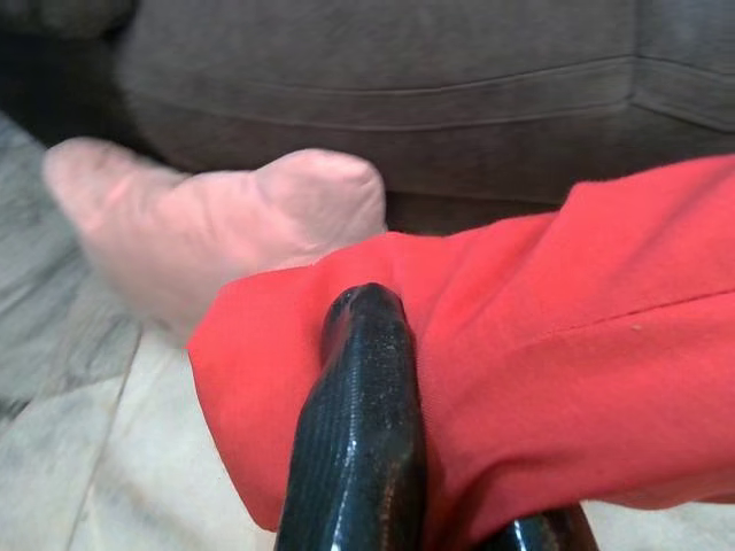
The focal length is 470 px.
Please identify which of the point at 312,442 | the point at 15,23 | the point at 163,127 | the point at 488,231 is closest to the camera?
the point at 312,442

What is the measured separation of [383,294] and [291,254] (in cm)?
42.0

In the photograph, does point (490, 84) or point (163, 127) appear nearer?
point (490, 84)

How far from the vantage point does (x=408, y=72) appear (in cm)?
40.7

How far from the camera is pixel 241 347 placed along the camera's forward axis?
0.354 feet

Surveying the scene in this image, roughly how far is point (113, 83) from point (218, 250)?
0.632 ft

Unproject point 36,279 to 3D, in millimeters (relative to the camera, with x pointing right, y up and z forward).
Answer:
(-609, -10, 835)

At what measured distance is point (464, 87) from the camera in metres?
0.41

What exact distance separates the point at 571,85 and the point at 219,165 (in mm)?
363

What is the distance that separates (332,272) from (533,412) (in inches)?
2.86

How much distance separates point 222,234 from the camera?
491mm

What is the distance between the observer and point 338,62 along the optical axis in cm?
41.3

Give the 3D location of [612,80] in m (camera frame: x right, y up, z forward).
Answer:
(0.206, 0.165, 0.392)

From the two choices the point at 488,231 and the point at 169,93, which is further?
the point at 169,93

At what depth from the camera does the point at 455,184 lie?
511 millimetres

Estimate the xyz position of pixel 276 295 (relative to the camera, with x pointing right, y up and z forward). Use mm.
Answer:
(-25, -6, 121)

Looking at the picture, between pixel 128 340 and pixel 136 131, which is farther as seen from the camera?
pixel 128 340

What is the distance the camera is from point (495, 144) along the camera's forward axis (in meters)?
0.45

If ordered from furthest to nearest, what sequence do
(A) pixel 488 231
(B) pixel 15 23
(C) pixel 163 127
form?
1. (C) pixel 163 127
2. (B) pixel 15 23
3. (A) pixel 488 231

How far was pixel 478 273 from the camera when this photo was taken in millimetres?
81

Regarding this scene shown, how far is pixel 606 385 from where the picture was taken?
0.182 feet

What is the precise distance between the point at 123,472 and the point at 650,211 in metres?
0.78
